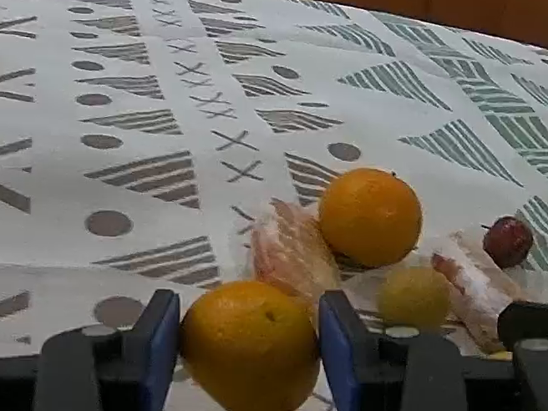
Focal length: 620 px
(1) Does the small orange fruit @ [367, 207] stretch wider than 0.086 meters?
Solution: No
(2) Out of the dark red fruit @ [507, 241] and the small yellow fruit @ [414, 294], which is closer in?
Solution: The small yellow fruit
